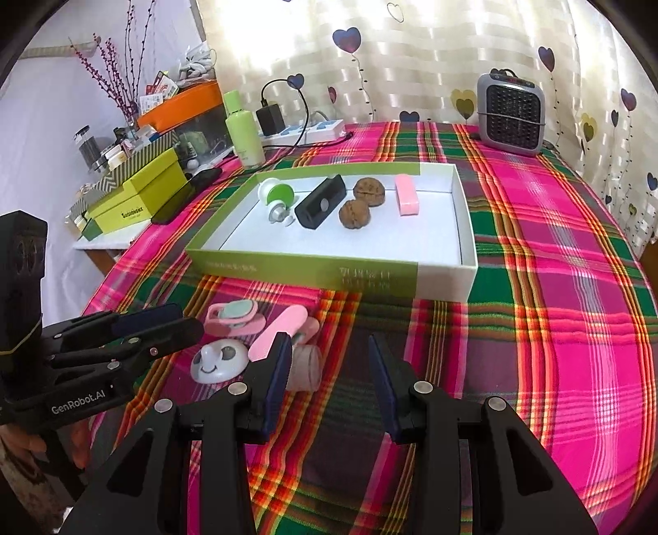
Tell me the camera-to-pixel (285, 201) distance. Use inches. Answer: 10.7 inches
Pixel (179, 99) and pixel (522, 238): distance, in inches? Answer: 27.7 inches
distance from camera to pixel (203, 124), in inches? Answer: 20.1 inches
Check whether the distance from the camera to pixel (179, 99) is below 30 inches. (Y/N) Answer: Y
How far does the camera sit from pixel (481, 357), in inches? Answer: 5.0 inches
